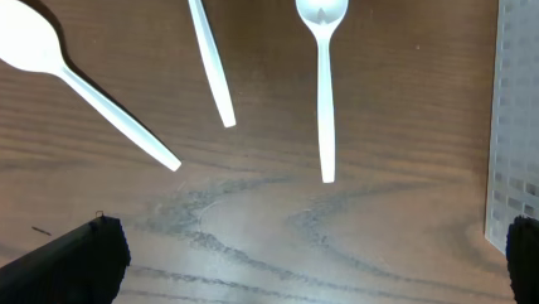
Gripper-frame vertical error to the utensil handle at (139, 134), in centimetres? It's 7.6 cm down.
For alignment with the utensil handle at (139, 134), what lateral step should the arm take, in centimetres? Best guess: 11.9 cm to the left.
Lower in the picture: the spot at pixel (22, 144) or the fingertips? In the picture, the fingertips appear lower than the spot at pixel (22, 144).
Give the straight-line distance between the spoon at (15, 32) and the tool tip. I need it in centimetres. Approximately 27.2 cm.
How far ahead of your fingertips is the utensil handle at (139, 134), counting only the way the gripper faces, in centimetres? About 17.0 cm, forward only.
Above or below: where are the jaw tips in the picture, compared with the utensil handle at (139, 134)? The jaw tips appear below the utensil handle at (139, 134) in the picture.
